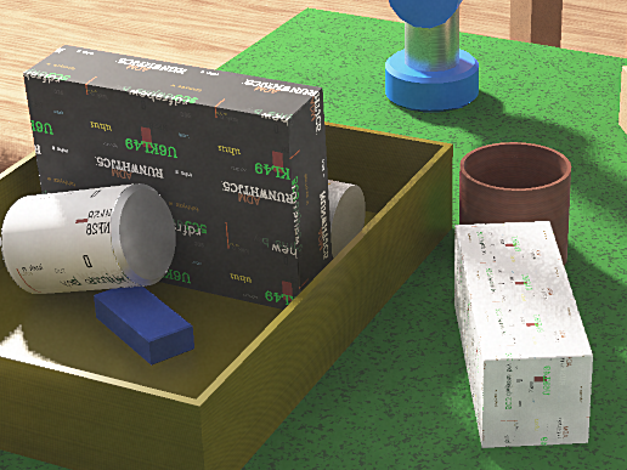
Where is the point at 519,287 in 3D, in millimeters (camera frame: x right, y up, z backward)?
(139, -35, -1098)

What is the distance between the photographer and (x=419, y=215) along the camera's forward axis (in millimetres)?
1249

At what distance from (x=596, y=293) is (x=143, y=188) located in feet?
1.134

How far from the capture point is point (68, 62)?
122.5 centimetres

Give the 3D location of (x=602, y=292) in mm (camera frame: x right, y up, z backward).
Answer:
(218, -43, -1223)

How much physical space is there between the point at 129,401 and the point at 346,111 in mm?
597

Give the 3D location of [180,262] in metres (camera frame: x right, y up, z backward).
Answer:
(-0.100, -0.021, -1.234)

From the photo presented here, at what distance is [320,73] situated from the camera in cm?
161.9

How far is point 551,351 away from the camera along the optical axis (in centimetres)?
102.5

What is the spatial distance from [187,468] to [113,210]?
9.15 inches

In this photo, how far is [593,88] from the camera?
1567 mm

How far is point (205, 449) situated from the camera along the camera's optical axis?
0.992 m

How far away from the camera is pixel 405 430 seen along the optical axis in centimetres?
107.3

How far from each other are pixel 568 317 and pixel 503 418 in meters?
0.080

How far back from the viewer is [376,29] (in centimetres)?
172.1

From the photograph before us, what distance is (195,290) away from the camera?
1.240 m
